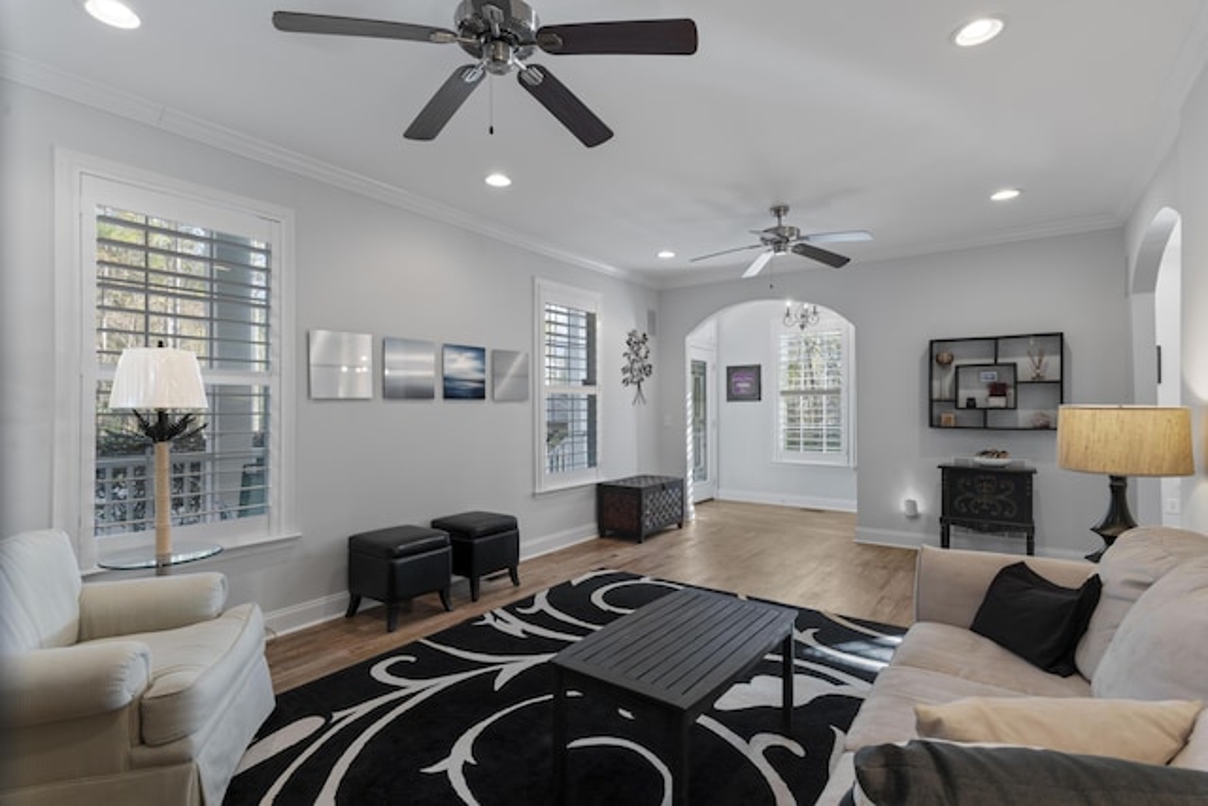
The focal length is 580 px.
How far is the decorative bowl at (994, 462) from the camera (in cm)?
477.3
